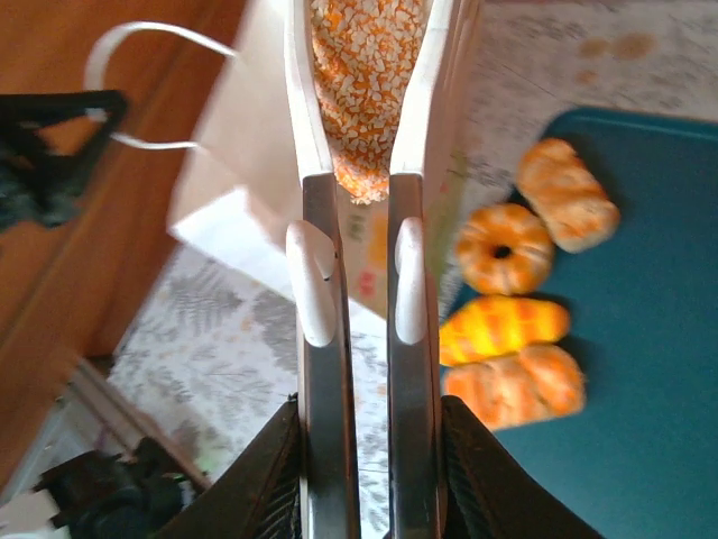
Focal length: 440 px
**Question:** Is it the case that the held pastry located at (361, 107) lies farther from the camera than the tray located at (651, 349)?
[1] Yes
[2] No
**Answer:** [2]

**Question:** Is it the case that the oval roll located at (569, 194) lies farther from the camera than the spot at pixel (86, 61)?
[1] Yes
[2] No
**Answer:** [2]

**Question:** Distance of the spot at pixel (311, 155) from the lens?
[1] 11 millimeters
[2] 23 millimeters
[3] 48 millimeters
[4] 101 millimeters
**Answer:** [4]

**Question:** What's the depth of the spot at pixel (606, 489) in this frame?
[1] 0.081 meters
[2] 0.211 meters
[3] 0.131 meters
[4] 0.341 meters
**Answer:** [4]

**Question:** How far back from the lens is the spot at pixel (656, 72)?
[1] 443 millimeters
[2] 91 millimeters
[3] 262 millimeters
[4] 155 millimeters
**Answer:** [1]

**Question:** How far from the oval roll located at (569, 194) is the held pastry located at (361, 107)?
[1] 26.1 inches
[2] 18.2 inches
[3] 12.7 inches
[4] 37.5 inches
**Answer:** [3]

